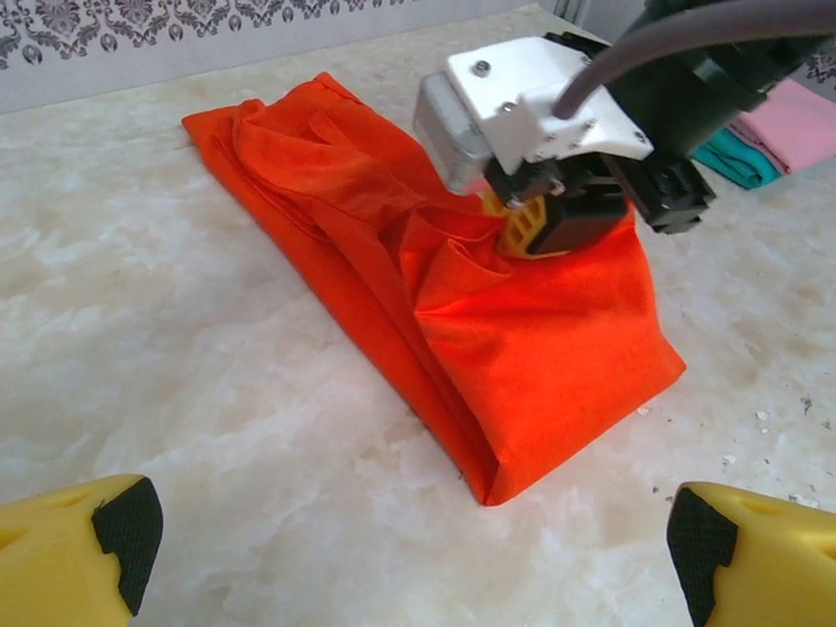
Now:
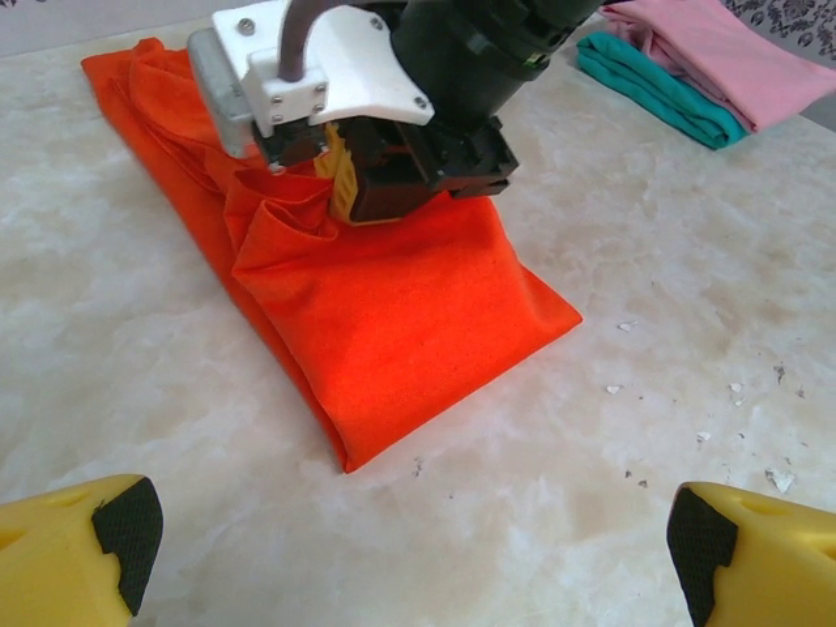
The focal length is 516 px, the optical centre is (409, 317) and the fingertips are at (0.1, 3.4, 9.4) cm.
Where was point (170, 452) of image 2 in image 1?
[242, 445]
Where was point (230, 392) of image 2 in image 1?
[294, 395]
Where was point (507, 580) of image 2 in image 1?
[540, 578]
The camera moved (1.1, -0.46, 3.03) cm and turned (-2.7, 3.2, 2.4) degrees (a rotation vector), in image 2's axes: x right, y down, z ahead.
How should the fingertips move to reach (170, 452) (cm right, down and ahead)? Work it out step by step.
Same point in image 1: (242, 445)
Lens distortion: small
Without the rotation = (242, 445) rotated by (2.7, -3.2, -2.4) degrees = (217, 429)
Shift in x = 217 − 170 = 47 px
Pixels from centre = 217 − 409 = -192 px
Depth = (focal length × move right − pixels from centre × move ahead) ÷ shift = (516 × 1.1 − (-192) × 3.03) ÷ 47 = (567.6 − (-581.76)) ÷ 47 = 1149.36 ÷ 47 = 24.5 cm
Right of the camera ≈ -11.5 cm
Down from the camera ≈ 6.5 cm
Offset = (right, down, depth) − fingertips = (-11.5, 6.5, 24.5) − (0.1, 3.4, 9.4) = (-11.6, 3.1, 15.1) cm
Would closing now pinch that exact spot? no
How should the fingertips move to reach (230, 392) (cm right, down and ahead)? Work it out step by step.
Same point in image 1: (294, 395)
Lens distortion: small
Without the rotation = (294, 395) rotated by (2.7, -3.2, -2.4) degrees = (267, 377)
Shift in x = 267 − 230 = 37 px
Pixels from centre = 267 − 409 = -142 px
Depth = (focal length × move right − pixels from centre × move ahead) ÷ shift = (516 × 1.1 − (-142) × 3.03) ÷ 37 = (567.6 − (-430.26)) ÷ 37 = 997.86 ÷ 37 = 27.0 cm
Right of the camera = (x − centre x) × depth ÷ focal length = (230 − 409) × 27.0 ÷ 516 = -9.4 cm
Down from the camera = (y − centre y) × depth ÷ focal length = (392 − 317) × 27.0 ÷ 516 = 3.9 cm
Offset = (right, down, depth) − fingertips = (-9.4, 3.9, 27.0) − (0.1, 3.4, 9.4) = (-9.5, 0.5, 17.6) cm
Would closing now pinch that exact spot? no
